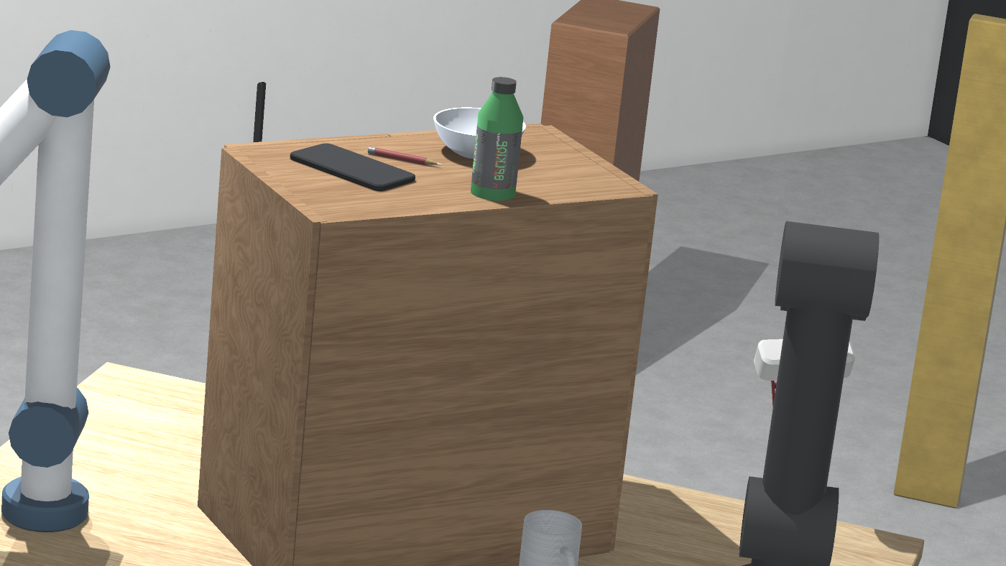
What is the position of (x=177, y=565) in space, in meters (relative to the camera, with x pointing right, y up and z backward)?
(-0.416, -0.361, -3.716)

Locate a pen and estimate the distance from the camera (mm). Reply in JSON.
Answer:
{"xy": [401, 156], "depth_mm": 3728}

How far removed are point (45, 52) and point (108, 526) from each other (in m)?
0.651

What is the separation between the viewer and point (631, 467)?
5857 mm

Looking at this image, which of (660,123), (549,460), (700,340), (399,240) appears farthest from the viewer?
(660,123)

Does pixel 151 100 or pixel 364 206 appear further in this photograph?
pixel 151 100

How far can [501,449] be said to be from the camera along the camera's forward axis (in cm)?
373.0

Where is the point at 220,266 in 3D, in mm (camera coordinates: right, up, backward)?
(-363, 22, -3743)

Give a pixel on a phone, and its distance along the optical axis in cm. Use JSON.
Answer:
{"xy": [353, 166], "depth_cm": 366.3}

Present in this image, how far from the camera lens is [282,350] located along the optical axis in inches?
141.48

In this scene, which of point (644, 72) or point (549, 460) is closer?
point (549, 460)

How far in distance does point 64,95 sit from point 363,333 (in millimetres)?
468

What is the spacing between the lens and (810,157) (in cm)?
790.7

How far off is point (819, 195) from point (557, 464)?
3.932 metres

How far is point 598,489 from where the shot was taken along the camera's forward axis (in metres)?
3.828

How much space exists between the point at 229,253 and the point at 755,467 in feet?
7.883

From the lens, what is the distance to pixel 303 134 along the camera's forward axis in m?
7.009

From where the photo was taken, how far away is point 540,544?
3.662 metres

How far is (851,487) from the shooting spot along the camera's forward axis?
19.264ft
